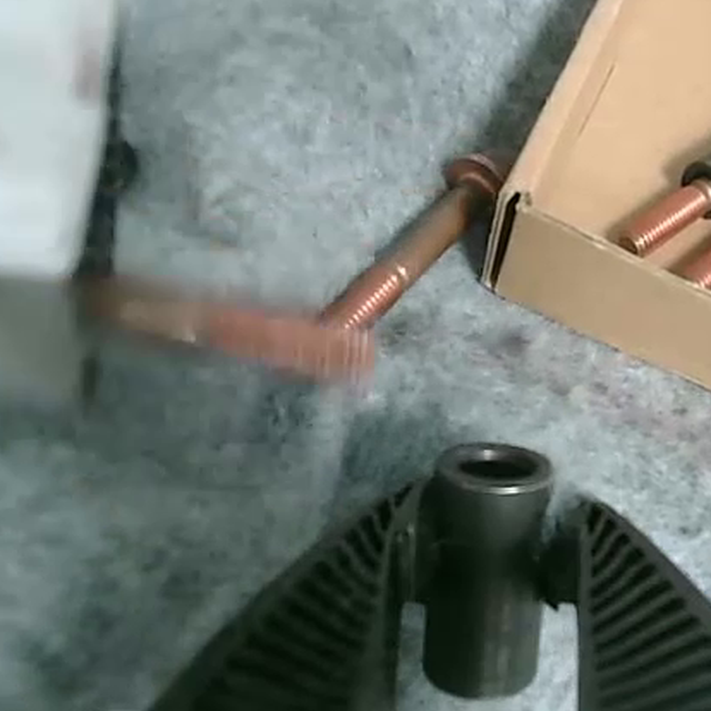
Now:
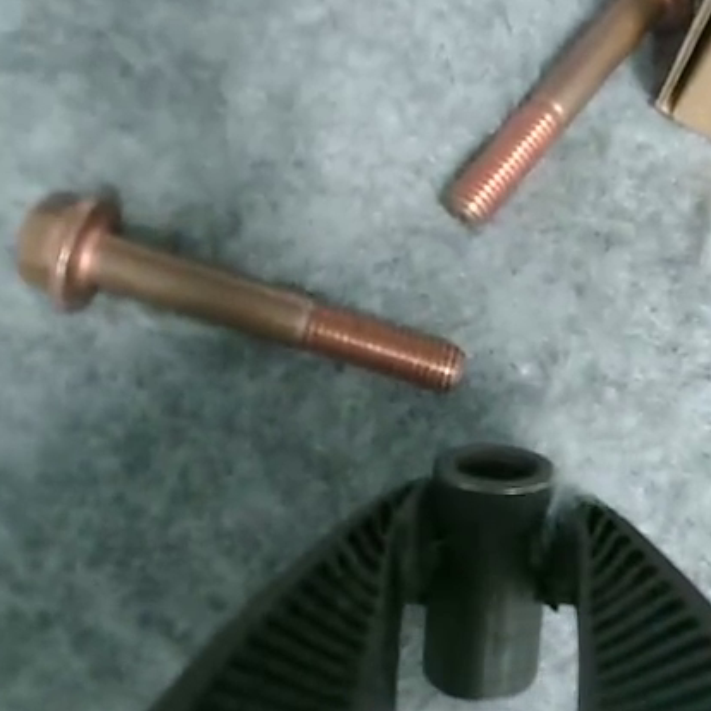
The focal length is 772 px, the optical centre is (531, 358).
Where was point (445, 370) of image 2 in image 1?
hidden
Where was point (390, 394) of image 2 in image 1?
hidden
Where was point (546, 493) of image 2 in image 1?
on the gripper
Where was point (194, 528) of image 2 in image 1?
out of view
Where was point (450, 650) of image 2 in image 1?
on the gripper
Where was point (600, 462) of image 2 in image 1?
hidden
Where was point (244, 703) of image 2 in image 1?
on the gripper
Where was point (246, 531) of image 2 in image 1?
out of view
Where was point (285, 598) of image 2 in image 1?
on the gripper
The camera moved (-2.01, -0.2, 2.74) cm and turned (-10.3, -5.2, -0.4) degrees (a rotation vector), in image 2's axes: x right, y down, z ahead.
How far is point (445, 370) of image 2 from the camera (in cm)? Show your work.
In image 1: hidden, so can't triangulate
Depth: about 13.9 cm
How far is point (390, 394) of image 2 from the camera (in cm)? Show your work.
In image 1: hidden, so can't triangulate
Depth: about 14.1 cm
